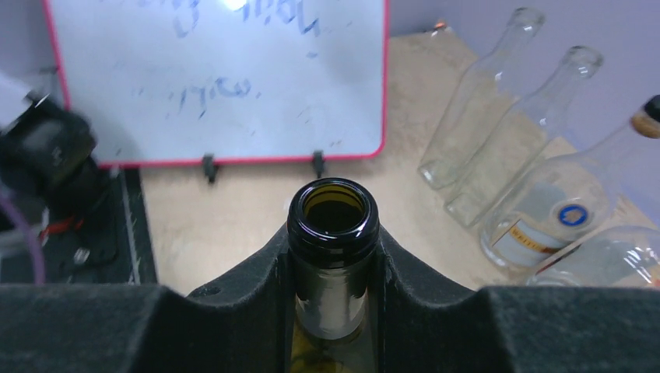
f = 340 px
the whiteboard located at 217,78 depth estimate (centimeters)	44.1
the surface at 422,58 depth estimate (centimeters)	72.0
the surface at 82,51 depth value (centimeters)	41.4
